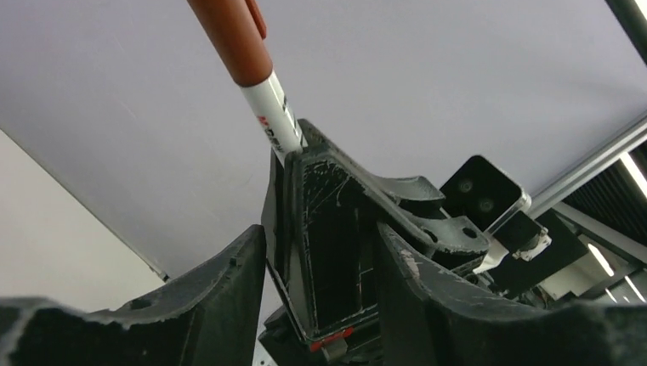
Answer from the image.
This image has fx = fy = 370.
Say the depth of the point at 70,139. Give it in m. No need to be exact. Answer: 0.71 m.
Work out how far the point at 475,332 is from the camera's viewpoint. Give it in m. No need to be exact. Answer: 0.05 m.
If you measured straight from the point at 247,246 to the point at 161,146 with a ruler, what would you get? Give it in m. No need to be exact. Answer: 0.67 m.
